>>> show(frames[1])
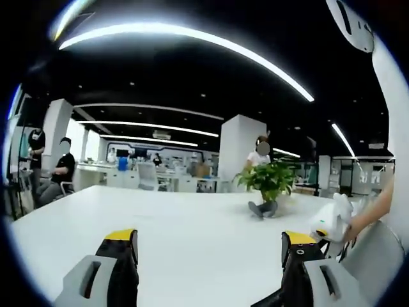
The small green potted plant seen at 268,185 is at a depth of sixty-nine centimetres.
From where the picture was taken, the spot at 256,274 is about twenty-two centimetres away.
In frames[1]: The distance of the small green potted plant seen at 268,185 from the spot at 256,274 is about fifty-three centimetres.
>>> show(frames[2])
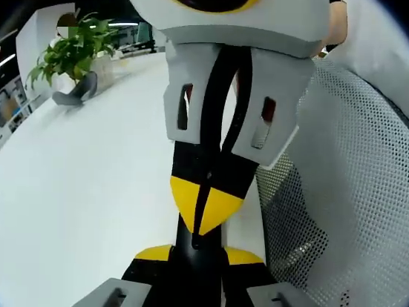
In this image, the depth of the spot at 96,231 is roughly twelve centimetres.
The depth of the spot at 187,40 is seven centimetres.
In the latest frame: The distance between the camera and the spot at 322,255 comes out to eleven centimetres.
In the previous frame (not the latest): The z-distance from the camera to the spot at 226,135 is three hundred seventy-five centimetres.
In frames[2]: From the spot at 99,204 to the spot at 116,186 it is three centimetres.
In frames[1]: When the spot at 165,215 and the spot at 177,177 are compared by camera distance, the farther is the spot at 177,177.
